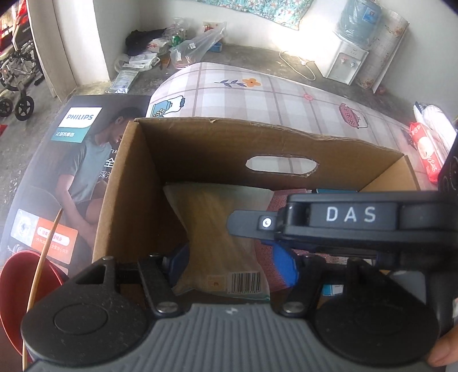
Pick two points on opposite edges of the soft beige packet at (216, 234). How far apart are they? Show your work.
Physical size ≈ 11.0 cm
Edge pixels: (215, 294), (218, 184)
Size in the image = √((218 - 215)² + (294 - 184)²) = 110 px
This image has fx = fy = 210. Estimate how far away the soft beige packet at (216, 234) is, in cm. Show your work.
Distance from the camera = focal length × physical size / size in the image = 210 × 11.0 / 110 = 21.0 cm
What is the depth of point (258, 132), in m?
0.178
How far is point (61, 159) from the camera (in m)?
0.314
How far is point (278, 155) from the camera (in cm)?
20.4
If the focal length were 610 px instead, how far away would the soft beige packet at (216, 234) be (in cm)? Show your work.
Distance from the camera = focal length × physical size / size in the image = 610 × 11.0 / 110 = 61.0 cm
